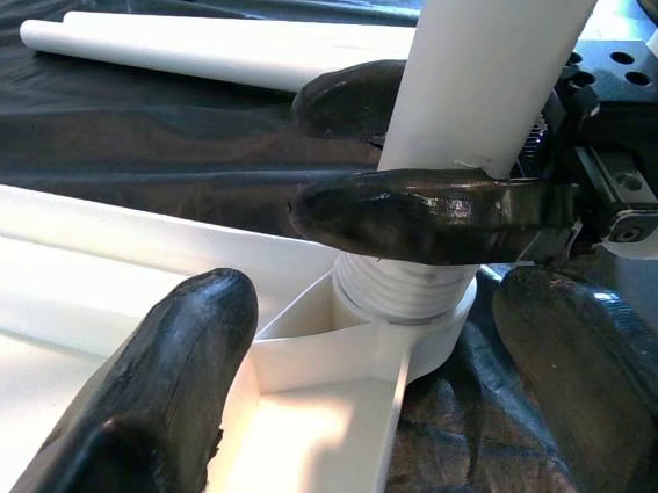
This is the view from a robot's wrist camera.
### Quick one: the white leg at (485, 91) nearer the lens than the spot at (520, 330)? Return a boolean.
false

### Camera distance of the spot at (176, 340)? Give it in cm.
6.9

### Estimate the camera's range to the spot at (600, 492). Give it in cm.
6.8

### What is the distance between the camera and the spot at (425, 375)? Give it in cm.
17.8

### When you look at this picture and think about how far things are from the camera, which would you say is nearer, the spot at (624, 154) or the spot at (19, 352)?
spot at (624, 154)

